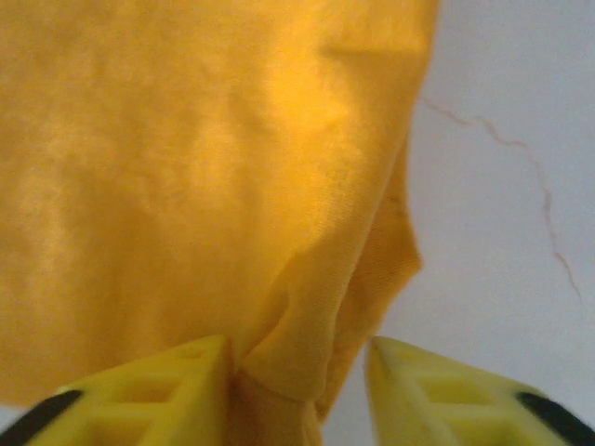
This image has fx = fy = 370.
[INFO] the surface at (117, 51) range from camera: 116 millimetres.
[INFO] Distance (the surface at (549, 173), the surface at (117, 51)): 168 millimetres.
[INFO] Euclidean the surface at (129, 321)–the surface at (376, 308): 87 millimetres.
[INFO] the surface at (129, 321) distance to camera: 123 millimetres.
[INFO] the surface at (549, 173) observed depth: 148 millimetres.
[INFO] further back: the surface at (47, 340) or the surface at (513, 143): The surface at (513, 143).
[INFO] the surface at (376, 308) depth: 133 millimetres.
